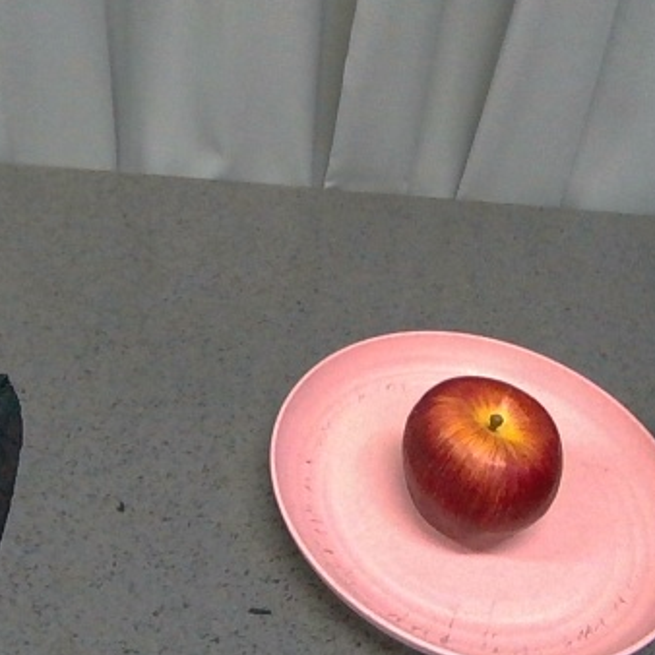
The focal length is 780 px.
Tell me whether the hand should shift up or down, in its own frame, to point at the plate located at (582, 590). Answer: down
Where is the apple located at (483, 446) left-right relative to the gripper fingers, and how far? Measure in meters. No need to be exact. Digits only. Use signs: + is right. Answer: +0.10
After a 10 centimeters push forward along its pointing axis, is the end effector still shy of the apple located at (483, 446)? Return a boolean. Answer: true
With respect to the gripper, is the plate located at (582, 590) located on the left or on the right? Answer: right
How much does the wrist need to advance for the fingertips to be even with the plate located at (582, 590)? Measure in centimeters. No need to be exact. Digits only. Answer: 17
